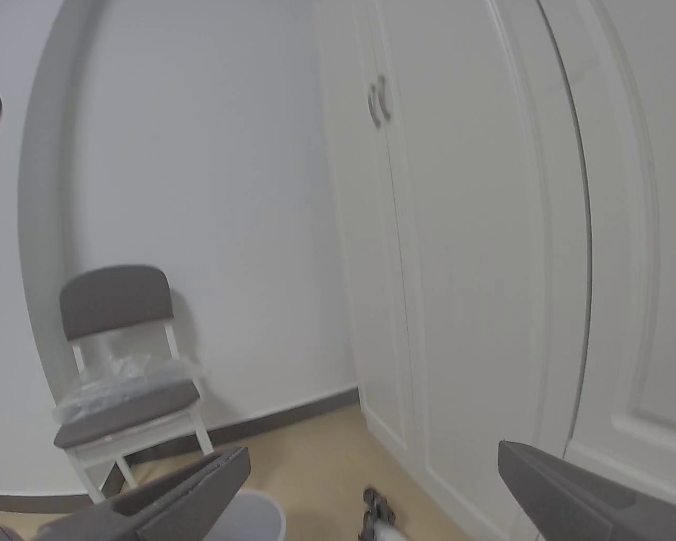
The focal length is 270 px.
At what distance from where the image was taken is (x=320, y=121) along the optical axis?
115.2 cm

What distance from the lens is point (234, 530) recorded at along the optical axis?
0.44 metres

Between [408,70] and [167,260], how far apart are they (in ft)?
3.22

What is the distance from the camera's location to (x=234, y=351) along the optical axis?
103.8 centimetres

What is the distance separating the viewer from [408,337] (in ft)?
1.97

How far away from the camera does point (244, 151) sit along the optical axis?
1.05 meters

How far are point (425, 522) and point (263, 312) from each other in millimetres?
928

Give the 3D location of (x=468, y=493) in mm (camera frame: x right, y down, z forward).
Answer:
(278, 478, 420)

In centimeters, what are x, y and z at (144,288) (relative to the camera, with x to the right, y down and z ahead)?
(-66.2, 4.0, 82.7)

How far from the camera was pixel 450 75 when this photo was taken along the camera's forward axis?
14.58 inches

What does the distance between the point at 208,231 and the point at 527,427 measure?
112.7 cm

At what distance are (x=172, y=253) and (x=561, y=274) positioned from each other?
1143 millimetres

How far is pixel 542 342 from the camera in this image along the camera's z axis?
0.28 meters

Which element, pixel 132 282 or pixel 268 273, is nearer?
pixel 132 282

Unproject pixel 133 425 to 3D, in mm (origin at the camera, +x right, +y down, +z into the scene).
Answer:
(-482, 328, 476)

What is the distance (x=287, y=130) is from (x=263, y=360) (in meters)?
0.97

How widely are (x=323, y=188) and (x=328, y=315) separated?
1.802 ft

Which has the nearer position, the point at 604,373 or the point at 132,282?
the point at 604,373

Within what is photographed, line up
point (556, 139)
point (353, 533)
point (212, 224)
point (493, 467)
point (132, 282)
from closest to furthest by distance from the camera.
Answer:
point (556, 139)
point (493, 467)
point (353, 533)
point (132, 282)
point (212, 224)

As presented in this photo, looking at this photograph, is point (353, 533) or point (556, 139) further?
point (353, 533)

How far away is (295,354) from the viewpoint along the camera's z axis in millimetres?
1123

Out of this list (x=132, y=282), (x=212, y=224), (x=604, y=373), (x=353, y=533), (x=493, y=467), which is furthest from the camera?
(x=212, y=224)

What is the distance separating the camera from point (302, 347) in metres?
1.13
